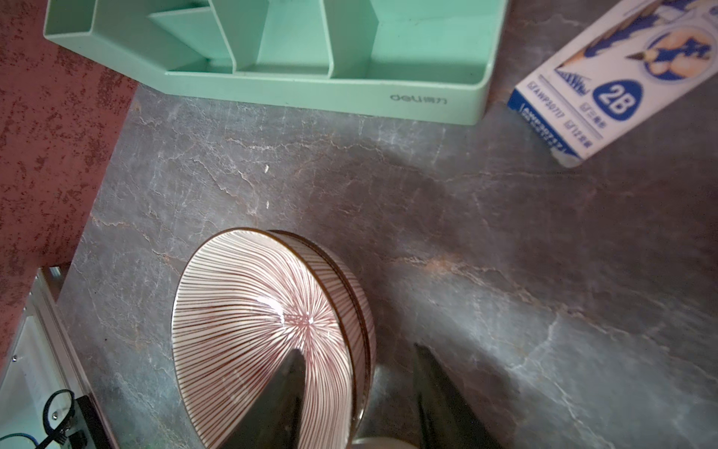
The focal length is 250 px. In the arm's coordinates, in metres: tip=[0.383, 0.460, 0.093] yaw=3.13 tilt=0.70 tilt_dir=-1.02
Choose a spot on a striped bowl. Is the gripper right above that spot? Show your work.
Striped bowl: at (267, 296)
Going straight down, the gripper lands at: (356, 363)
Offset right in the image ≈ -0.078 m
Offset up in the image ≈ 0.012 m
Image right, in the arm's axes = (cos(yaw), sin(yaw)) = (cos(3.13), sin(3.13)) = (-1.000, 0.012)
Image up, in the arm's axes = (-sin(yaw), cos(yaw)) = (-0.012, -1.000)
Move = offset right × image right + offset up × image up = -0.078 × (-1.000, 0.012) + 0.012 × (-0.012, -1.000) = (0.078, -0.013) m
New position = tip + move = (0.383, 0.460) + (0.078, -0.013) = (0.461, 0.447) m
Length of the move = √(0.078² + (-0.013)²) = 0.079 m
Lined up (within 0.02 m)? 0.079 ≥ 0.02, so no
